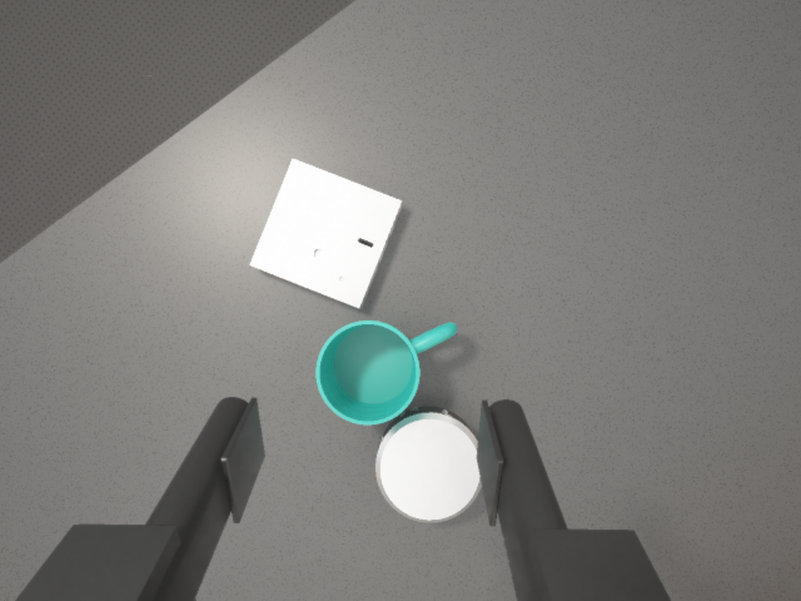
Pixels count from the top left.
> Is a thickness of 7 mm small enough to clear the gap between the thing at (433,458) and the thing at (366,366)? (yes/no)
yes
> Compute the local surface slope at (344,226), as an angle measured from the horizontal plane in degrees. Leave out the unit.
0
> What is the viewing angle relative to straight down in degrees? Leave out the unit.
2
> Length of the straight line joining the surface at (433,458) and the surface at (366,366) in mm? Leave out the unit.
92
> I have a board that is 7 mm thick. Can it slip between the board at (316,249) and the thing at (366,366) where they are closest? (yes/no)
yes
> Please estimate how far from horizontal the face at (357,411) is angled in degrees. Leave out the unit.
88
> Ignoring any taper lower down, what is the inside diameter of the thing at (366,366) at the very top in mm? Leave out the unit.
70
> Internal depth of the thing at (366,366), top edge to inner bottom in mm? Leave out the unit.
54
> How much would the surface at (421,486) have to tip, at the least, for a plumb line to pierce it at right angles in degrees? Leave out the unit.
0
